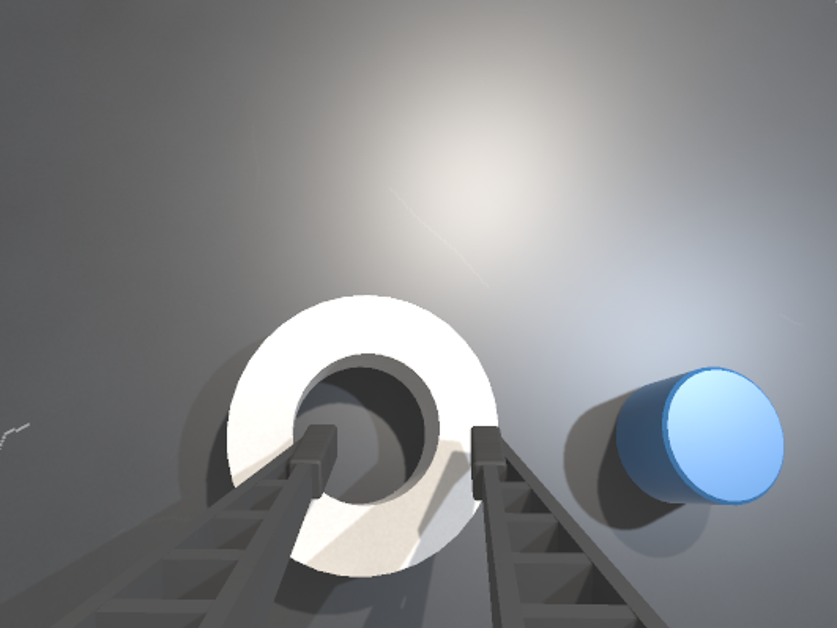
Aligning the claw with the roll of tape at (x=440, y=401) in the gripper's own frame takes 0.8 centimeters to the right and 0.6 centimeters up.
To center on the cylinder, the arm must translate right.
The gripper, to aim squarely at the point at (x=76, y=237), must move in the image up.
The left-right offset of the point at (x=76, y=237) with respect to the end effector is 8.2 centimeters to the left.
In the plane normal to the approach direction, the tool must move to align with the point at (x=659, y=363) by 6.7 centimeters to the right and 0.4 centimeters up.
Along the tool axis, the roll of tape sits beyond the tool tip by 1.0 centimeters.
